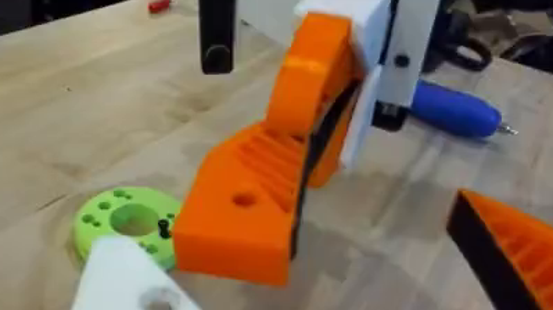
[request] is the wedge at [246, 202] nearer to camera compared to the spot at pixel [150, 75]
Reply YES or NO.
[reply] YES.
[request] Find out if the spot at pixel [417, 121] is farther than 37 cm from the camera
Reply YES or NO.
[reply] YES.
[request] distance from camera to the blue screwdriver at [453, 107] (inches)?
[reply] That's 24.3 in.
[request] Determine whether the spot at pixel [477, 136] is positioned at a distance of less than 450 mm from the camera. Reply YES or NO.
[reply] NO.
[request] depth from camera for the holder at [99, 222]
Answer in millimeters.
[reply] 367 mm.
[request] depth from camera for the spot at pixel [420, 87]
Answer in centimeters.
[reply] It's about 63.8 cm away.
